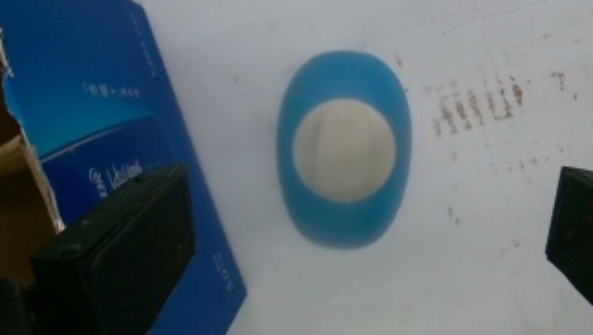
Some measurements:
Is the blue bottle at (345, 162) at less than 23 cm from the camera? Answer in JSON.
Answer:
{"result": true}
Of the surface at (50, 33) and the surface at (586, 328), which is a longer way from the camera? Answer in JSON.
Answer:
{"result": "surface at (586, 328)"}
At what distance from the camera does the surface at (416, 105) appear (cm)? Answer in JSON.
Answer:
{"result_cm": 29.8}
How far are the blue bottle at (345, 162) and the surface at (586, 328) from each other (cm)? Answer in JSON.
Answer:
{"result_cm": 33.2}
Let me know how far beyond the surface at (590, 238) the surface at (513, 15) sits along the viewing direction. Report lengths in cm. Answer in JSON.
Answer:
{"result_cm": 20.2}
